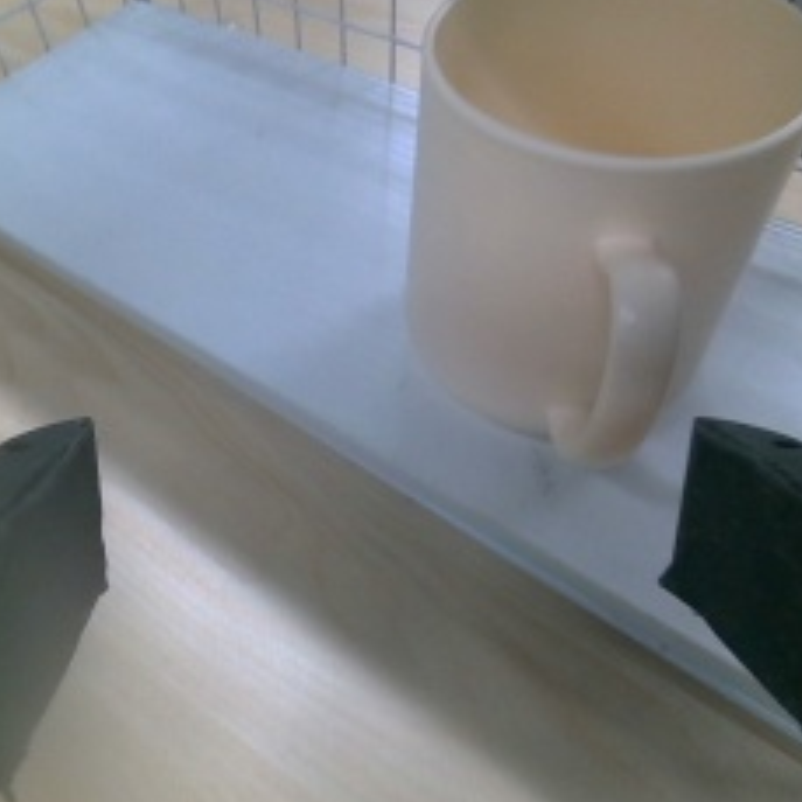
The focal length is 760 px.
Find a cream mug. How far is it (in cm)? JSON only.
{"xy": [625, 106], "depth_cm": 19.6}
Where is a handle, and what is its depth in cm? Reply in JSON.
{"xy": [597, 436], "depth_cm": 15.6}
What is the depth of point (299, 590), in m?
0.20
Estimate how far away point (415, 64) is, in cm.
33.7
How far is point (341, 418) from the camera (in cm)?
21.7
